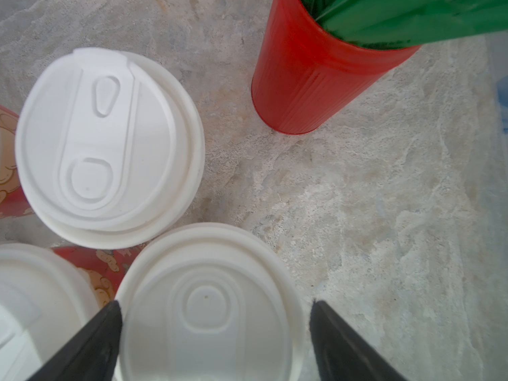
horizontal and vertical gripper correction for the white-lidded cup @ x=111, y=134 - left by 5 cm, then up by 6 cm
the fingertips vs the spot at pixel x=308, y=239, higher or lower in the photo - lower
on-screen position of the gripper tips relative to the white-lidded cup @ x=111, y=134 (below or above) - below
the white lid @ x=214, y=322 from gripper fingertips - 1 cm
